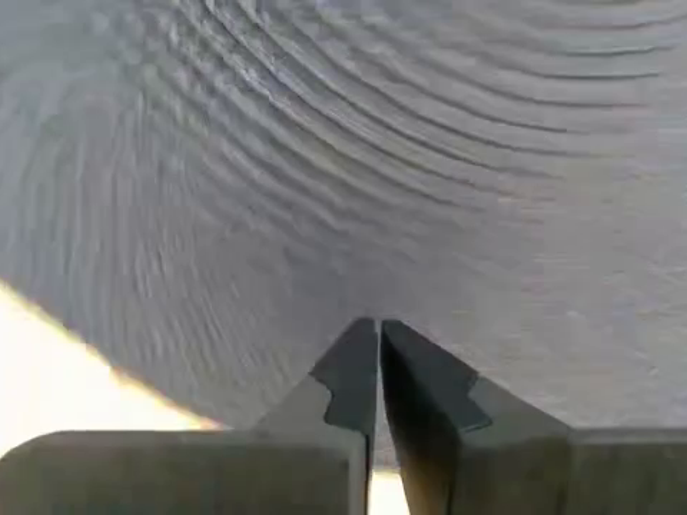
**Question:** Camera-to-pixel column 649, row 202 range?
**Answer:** 12.8 centimeters

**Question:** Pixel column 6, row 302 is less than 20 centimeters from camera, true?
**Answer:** Yes

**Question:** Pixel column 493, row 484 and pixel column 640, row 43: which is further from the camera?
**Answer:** Pixel column 640, row 43

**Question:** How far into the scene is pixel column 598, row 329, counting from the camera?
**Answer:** 14.1 centimeters

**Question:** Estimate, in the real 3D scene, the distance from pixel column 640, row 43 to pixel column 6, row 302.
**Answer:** 18.8 centimeters

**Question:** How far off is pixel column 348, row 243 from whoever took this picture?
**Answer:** 13.0 centimeters

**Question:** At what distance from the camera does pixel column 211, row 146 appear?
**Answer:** 12.4 centimeters

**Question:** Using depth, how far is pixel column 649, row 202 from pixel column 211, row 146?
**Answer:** 12.1 centimeters

